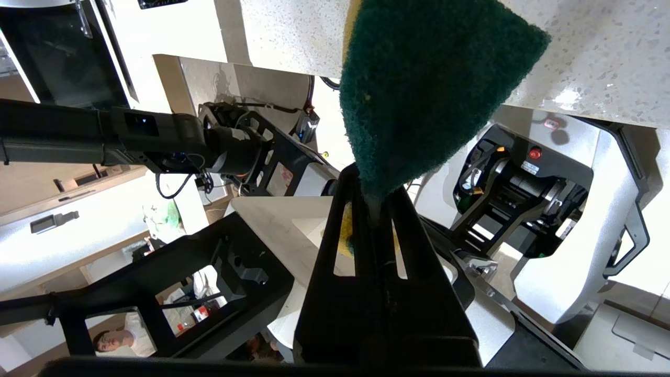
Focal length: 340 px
Guess how far pixel column 534, row 121 is from the lens.
A. 166.6 cm B. 81.5 cm
B. 81.5 cm
Guess how far pixel column 191, row 144 is from the lens.
A. 51.3 cm B. 81.5 cm
A. 51.3 cm
Guess how far pixel column 117, row 100 is from the lens.
A. 31.4 cm B. 242.9 cm C. 122.9 cm D. 62.1 cm
C. 122.9 cm
Guess how far pixel column 572, row 142 is from the lens.
A. 46.8 cm B. 76.5 cm
B. 76.5 cm
Guess how far pixel column 53, row 96 is from the lens.
A. 239.0 cm B. 109.9 cm
B. 109.9 cm
Guess how far pixel column 80, row 133 is from the lens.
A. 41.6 cm B. 17.8 cm C. 63.6 cm D. 27.3 cm
A. 41.6 cm
What's the distance between pixel column 80, row 133 and pixel column 572, row 142?
A. 47.5 cm B. 24.3 cm C. 93.0 cm
C. 93.0 cm
